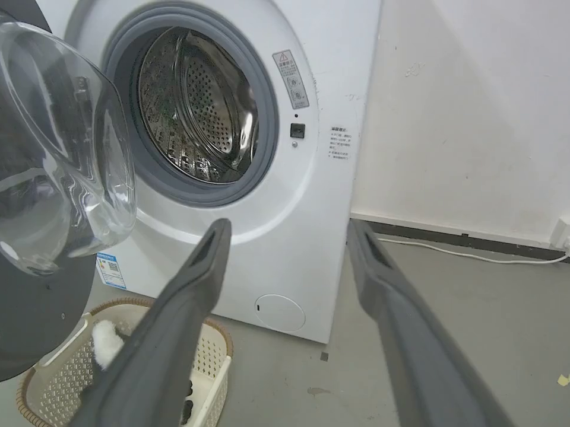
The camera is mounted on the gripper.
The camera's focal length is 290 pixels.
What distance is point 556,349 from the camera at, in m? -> 0.654 m
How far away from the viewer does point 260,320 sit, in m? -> 0.654 m
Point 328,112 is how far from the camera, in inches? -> 15.8 in
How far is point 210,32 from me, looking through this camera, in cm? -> 40.7 cm
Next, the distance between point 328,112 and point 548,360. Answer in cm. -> 74.5 cm
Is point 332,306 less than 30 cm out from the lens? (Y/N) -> N
